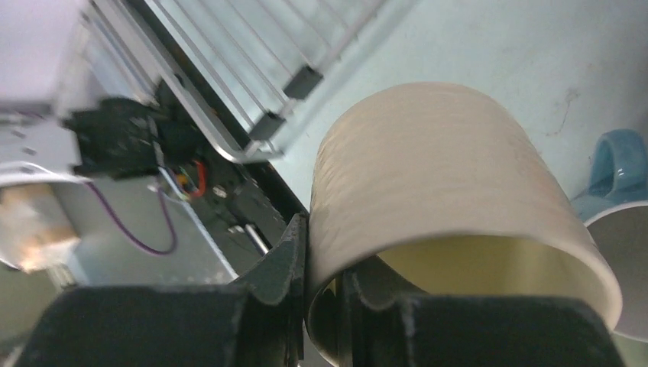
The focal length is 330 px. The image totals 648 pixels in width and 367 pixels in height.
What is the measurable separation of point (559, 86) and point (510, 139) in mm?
219

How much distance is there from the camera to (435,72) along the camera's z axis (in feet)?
1.023

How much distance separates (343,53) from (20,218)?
68.0cm

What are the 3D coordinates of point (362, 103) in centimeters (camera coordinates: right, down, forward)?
(1.5, -3.3, 13.7)

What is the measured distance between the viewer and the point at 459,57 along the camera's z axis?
11.84 inches

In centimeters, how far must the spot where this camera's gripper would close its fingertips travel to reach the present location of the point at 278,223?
27.9

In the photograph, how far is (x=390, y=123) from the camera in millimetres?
117

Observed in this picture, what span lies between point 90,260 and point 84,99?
30.9 cm

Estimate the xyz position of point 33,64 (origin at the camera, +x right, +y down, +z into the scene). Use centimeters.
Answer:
(-49.6, -20.1, 55.2)

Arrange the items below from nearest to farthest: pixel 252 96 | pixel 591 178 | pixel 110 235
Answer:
pixel 591 178, pixel 252 96, pixel 110 235

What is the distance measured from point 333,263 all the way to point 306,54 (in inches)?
12.88

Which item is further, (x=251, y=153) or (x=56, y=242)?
(x=56, y=242)

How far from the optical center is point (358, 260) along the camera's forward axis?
8.6cm

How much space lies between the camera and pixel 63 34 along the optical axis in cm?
54.3

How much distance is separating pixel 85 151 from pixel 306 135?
0.225 m

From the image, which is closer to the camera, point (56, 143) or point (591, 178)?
point (591, 178)

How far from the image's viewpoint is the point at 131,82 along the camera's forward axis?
507 millimetres

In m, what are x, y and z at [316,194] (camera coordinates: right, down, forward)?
(-0.004, 0.004, 0.121)

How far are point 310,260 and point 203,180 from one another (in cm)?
39.1

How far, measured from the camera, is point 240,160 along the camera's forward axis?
33.1 cm

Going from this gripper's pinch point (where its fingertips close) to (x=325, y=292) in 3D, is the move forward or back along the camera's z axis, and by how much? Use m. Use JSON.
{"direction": "back", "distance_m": 0.041}

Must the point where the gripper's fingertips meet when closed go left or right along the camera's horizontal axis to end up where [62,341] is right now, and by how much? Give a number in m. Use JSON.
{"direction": "left", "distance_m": 0.023}

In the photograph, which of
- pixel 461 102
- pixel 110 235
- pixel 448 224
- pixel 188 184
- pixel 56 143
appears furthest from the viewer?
pixel 110 235

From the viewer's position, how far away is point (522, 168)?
9.8 centimetres

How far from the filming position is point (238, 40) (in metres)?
0.407

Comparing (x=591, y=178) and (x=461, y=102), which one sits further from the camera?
(x=591, y=178)

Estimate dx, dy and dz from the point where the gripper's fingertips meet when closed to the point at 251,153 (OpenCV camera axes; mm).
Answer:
(-76, -48, 187)
